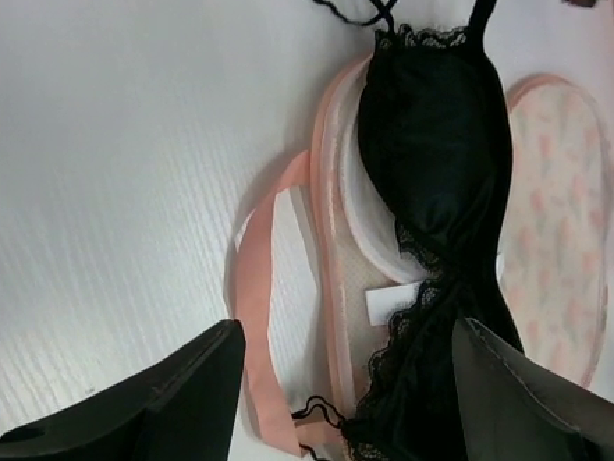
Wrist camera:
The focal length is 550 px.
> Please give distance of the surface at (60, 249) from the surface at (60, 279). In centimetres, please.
About 1.4 centimetres
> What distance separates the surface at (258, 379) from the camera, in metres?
About 0.321 metres
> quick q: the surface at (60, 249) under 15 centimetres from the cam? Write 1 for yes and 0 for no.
0
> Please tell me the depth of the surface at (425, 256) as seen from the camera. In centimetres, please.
About 35.8 centimetres
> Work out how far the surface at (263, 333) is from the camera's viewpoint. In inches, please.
About 12.7 inches
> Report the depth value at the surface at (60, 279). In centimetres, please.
About 26.1 centimetres
